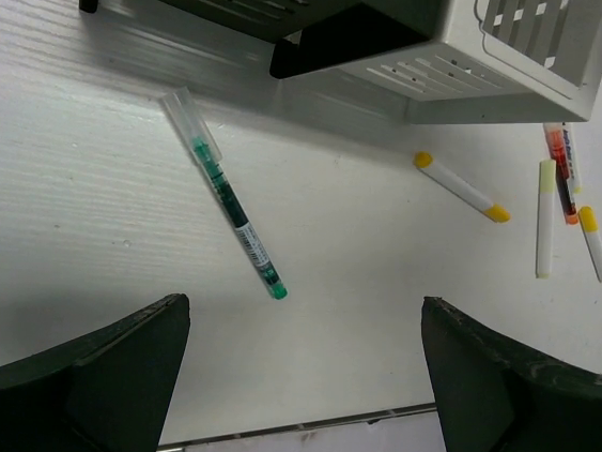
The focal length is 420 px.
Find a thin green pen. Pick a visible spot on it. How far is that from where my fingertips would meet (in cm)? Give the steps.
Where the fingertips would meet: at (302, 305), depth ≈ 14.9 cm
Thin green pen: at (180, 104), depth ≈ 22.4 cm
Ahead = object depth - fingertip depth = 22.4 - 14.9 = 7.5 cm
Right of the fingertips ≈ -6.9 cm
Down from the fingertips ≈ -9.9 cm
Total distance = √(ahead² + right² + down²) = √(7.5² + (-6.9)² + (-9.9)²) = 14.2 cm
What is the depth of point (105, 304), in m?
0.23
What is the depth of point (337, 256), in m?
0.31
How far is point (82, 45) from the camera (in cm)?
20.0
